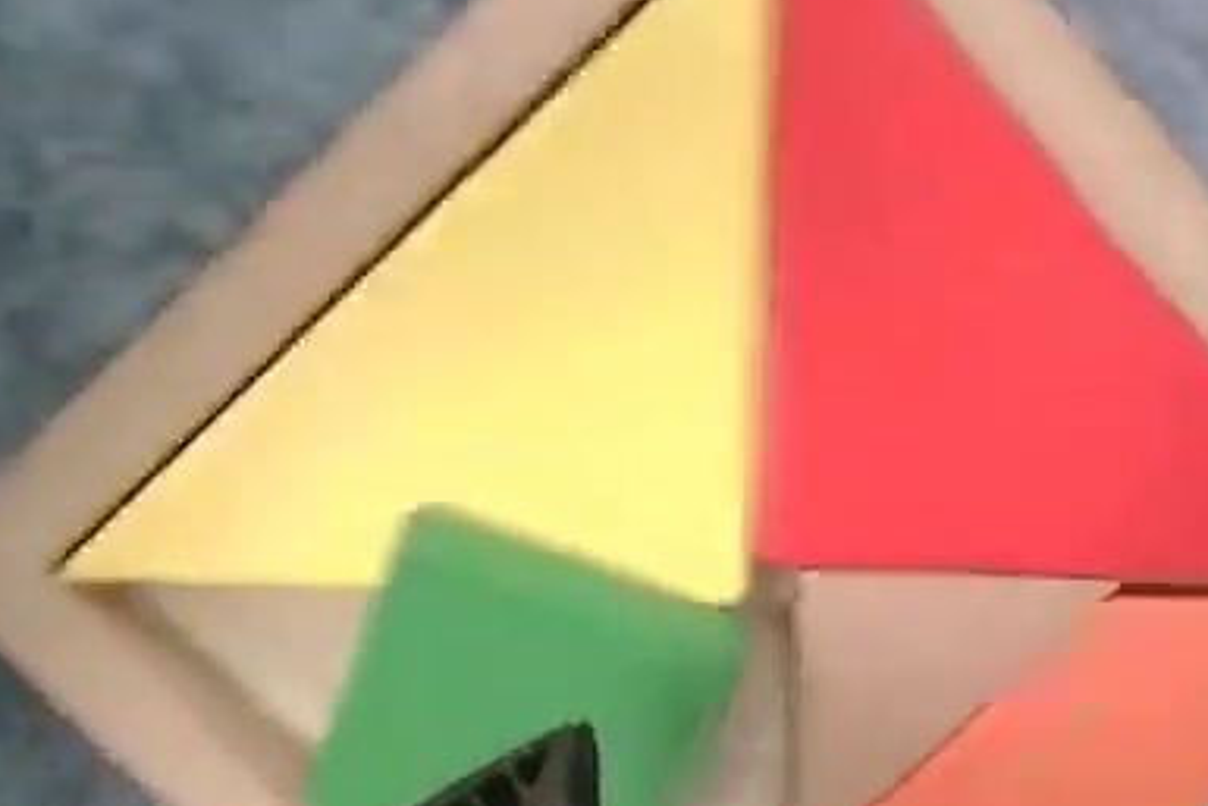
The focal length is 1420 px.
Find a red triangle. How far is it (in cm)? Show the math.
Position in the image: (993, 403)
Endpoints: (759, 501), (1093, 221)
Apparent size = √((1093 − 759)² + (501 − 221)²) = 436 px
True size ≈ 4.3 cm
Depth = focal length × true size / apparent size = 1420 × 4.3 / 436 = 14.0 cm
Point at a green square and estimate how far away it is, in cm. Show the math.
Position in the image: (497, 638)
Endpoints: (357, 663), (691, 780)
Apparent size = √((691 − 357)² + (780 − 663)²) = 354 px
True size ≈ 3.6 cm
Depth = focal length × true size / apparent size = 1420 × 3.6 / 354 = 14.4 cm
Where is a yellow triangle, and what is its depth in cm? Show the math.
Position in the image: (538, 365)
Endpoints: (412, 232), (744, 578)
Apparent size = √((744 − 412)² + (578 − 232)²) = 480 px
True size ≈ 4.8 cm
Depth = focal length × true size / apparent size = 1420 × 4.8 / 480 = 14.2 cm
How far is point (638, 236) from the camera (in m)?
0.141
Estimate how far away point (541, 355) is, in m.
0.143
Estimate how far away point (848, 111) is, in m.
0.139
